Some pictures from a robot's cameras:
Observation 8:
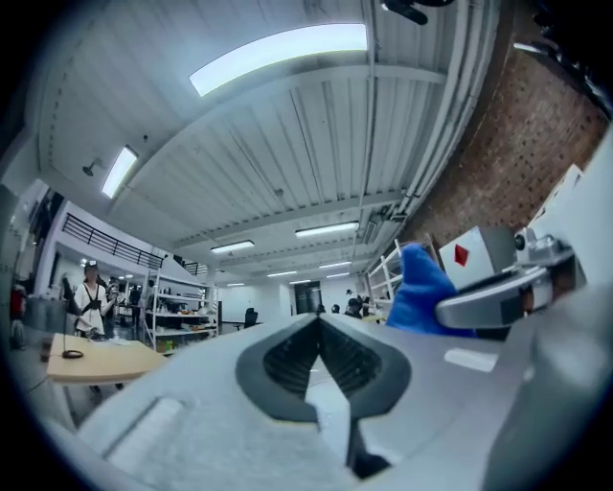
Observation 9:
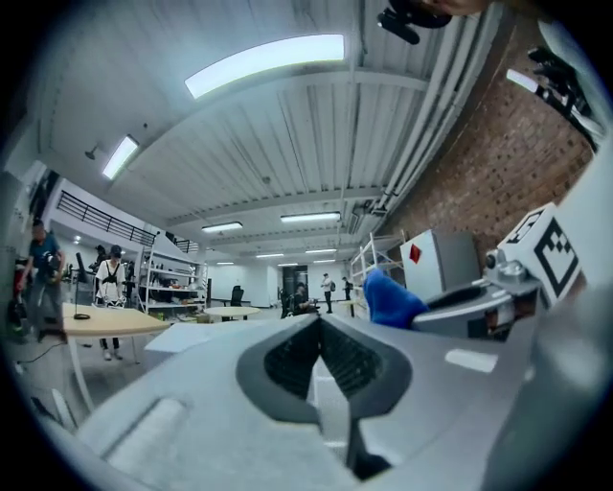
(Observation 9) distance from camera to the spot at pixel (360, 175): 7.1ft.
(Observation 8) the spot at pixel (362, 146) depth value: 4.8ft.
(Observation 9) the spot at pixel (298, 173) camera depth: 6.8ft.
